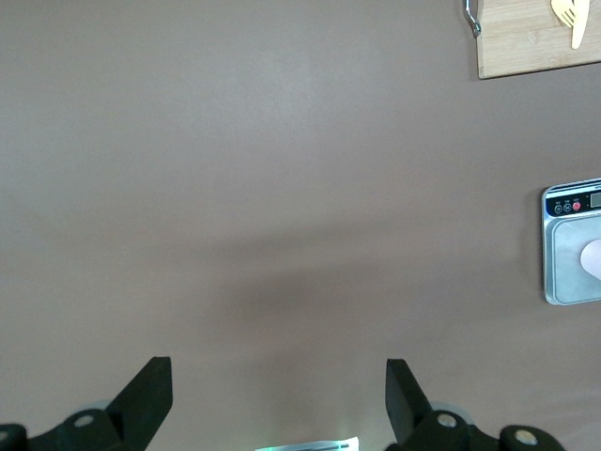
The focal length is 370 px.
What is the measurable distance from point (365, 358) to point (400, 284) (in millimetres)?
147

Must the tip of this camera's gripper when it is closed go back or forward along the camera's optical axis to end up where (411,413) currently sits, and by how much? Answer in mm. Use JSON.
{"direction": "back", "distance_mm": 50}

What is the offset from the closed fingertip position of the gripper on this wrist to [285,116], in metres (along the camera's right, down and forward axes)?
(-0.017, -0.232, 0.385)

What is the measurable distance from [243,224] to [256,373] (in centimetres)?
26.6

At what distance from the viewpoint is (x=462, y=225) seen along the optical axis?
23.30 inches

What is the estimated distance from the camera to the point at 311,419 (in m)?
0.657

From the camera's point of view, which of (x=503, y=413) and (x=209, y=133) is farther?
(x=503, y=413)

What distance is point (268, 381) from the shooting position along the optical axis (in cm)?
63.9

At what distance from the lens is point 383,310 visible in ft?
2.027

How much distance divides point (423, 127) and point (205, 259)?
403 mm

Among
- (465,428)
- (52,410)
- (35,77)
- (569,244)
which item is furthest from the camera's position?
(52,410)

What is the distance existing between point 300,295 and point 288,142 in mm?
249

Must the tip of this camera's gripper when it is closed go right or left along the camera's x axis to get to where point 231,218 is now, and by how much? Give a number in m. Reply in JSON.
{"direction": "left", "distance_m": 0.104}

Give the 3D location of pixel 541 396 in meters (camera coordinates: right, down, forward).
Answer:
(0.437, 0.307, 0.662)

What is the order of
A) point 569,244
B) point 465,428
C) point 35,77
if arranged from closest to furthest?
1. point 465,428
2. point 35,77
3. point 569,244

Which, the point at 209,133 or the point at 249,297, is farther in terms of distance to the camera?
the point at 249,297

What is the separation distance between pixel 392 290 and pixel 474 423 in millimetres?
313

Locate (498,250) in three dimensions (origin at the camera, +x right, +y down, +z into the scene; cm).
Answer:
(32.4, 3.5, 60.2)

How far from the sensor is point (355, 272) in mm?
602

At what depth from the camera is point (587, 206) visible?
57.1 cm

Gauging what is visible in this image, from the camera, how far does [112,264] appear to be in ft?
1.928

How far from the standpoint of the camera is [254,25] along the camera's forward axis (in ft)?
1.711

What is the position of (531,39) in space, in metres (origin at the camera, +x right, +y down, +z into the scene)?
(0.339, -0.282, 0.537)

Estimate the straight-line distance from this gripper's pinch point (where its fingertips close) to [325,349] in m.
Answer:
0.490

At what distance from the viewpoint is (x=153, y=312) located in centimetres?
60.6

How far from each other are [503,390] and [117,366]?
27.13 inches

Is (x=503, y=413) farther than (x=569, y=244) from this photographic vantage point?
Yes
